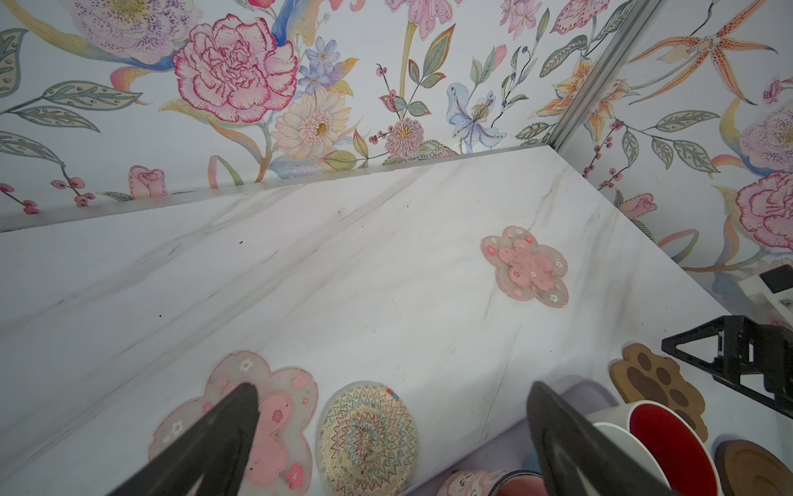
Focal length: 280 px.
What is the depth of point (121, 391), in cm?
28.5
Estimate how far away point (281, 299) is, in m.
0.371
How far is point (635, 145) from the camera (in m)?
0.629
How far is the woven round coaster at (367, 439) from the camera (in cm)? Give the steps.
True size ≈ 10.6 cm
Edge pixels: (317, 439), (417, 439)
Apparent size = 417 - 317 = 100 px
Depth = focal length · true size / apparent size = 280 · 10.6 / 100 = 29.7 cm
